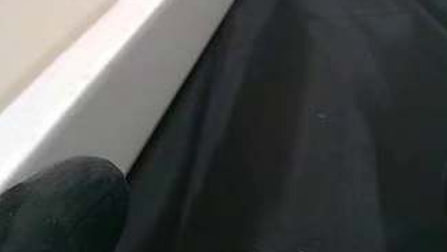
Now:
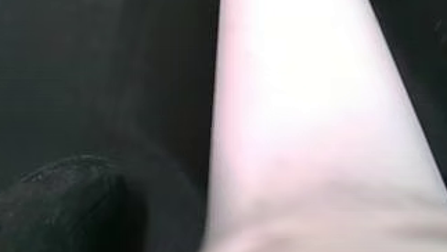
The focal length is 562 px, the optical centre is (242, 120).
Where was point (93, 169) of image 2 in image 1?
on the gripper
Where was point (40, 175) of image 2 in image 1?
on the gripper
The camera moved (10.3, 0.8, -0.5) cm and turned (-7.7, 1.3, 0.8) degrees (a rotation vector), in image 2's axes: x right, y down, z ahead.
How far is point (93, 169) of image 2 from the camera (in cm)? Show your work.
In image 1: it moves with the camera, so can't triangulate
Depth by eye ≈ 8.7 cm
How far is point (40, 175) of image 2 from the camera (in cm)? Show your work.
In image 1: it moves with the camera, so can't triangulate
Depth by eye ≈ 8.3 cm
